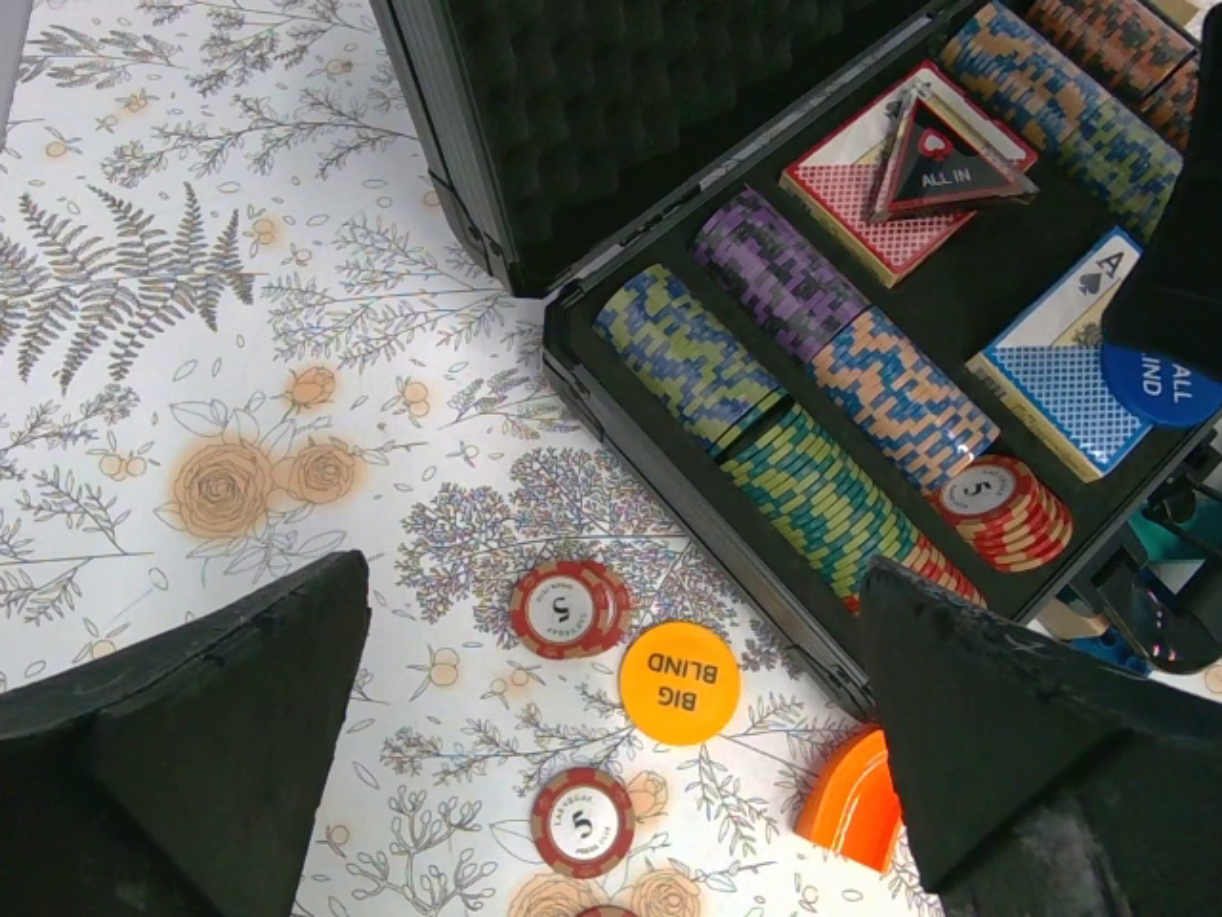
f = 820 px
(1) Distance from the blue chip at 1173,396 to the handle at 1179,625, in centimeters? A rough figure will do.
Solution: 9
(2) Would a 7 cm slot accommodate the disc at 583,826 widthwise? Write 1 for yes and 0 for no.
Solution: 1
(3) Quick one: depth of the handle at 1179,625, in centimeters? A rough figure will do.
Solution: 31
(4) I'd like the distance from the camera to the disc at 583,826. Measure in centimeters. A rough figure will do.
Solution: 31
